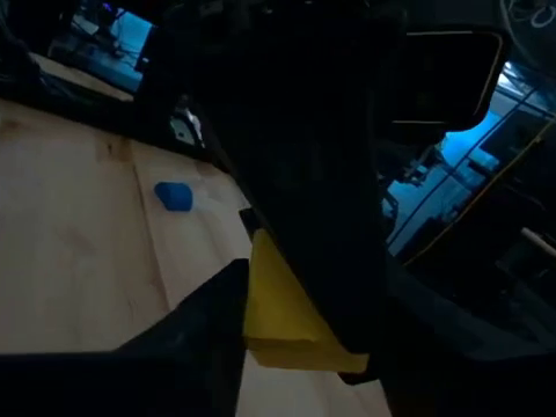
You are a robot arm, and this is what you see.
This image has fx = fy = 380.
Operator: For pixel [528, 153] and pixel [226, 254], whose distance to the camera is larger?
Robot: pixel [528, 153]
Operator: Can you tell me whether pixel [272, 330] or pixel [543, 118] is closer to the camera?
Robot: Pixel [272, 330] is in front.
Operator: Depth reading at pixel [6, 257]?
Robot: It's about 260mm away.
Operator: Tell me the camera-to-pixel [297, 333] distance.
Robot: The depth is 84mm.
